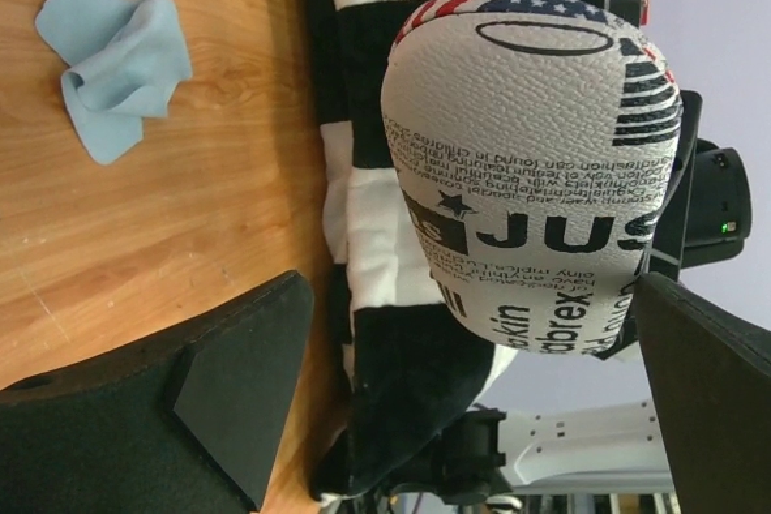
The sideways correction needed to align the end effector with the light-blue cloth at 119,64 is 0.186 m to the left.
